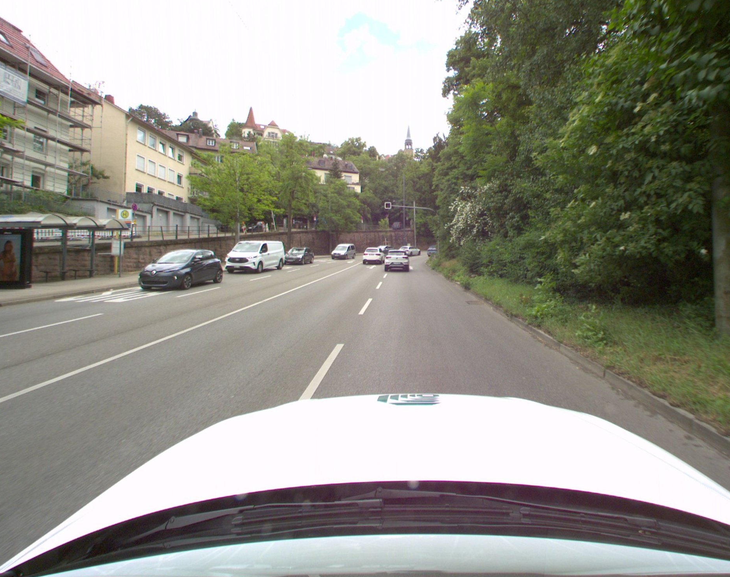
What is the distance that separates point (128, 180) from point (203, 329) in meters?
39.1

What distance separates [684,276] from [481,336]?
139 inches

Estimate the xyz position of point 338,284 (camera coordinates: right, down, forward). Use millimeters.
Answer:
(-1128, -240, 17778)

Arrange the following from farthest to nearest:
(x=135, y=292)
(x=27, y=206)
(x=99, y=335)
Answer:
(x=27, y=206), (x=135, y=292), (x=99, y=335)

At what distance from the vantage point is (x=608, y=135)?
510cm

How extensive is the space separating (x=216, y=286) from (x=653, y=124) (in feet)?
51.5

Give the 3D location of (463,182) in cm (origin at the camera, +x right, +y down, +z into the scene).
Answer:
(552, -580, 2022)

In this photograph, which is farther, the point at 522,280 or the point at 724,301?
the point at 522,280

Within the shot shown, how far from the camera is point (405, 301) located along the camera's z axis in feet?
38.7

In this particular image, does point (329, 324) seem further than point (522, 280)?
No

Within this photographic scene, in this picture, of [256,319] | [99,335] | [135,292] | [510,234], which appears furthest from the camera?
[135,292]

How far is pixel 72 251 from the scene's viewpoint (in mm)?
19127

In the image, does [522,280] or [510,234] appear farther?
[510,234]

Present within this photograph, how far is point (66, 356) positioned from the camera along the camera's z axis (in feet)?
21.2

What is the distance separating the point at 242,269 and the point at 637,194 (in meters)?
21.7

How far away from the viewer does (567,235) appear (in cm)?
548

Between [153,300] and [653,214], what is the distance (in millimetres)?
13317

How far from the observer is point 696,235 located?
4458mm

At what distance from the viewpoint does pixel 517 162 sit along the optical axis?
432 inches

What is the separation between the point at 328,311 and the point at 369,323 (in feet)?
6.62

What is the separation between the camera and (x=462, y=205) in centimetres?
1863

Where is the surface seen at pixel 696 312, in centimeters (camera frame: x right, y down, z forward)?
(442, 33, 468)

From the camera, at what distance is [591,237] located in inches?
208
